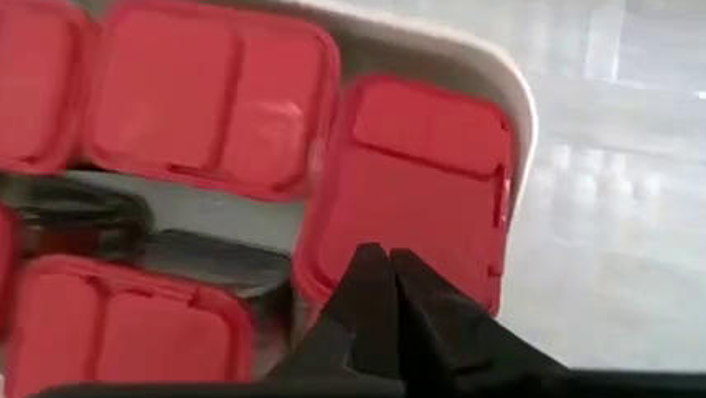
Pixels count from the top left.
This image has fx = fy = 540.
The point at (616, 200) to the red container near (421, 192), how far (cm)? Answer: 12.5 centimeters
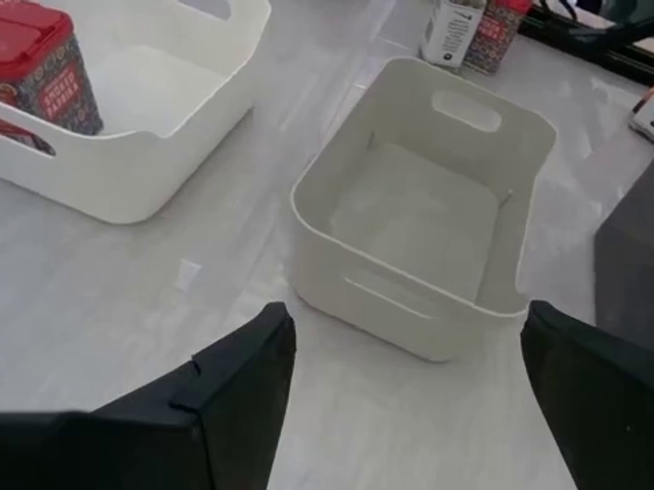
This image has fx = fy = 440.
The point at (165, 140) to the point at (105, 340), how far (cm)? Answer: 11.6 centimeters
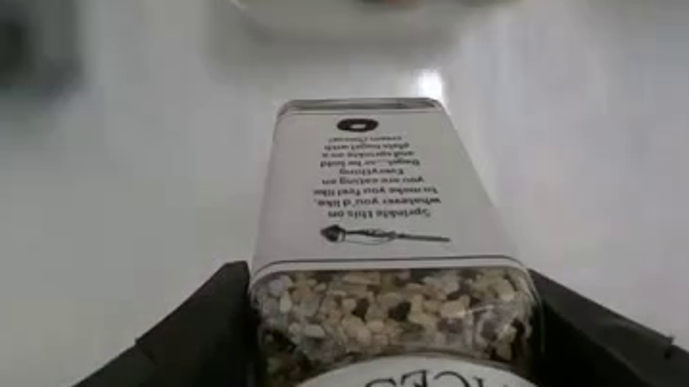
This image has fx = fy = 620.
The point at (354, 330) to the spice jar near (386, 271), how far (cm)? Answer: 1.1 centimeters
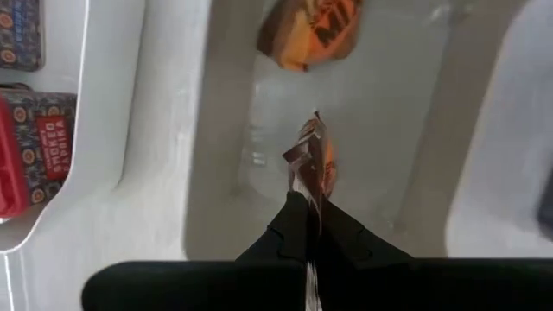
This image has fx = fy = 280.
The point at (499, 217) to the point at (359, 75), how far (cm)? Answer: 14.6 centimeters
